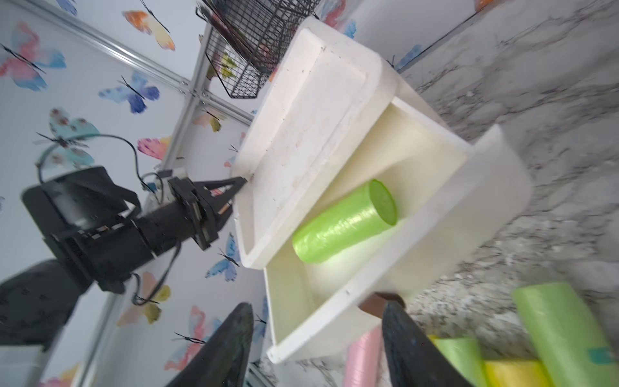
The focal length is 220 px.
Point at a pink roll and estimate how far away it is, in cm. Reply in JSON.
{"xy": [364, 350], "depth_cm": 34.3}
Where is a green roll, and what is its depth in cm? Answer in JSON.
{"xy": [364, 214], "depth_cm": 20.9}
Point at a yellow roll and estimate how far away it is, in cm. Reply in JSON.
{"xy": [508, 372], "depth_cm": 21.5}
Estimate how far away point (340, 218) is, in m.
0.23
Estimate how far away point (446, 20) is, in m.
0.45
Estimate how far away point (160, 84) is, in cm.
66.4
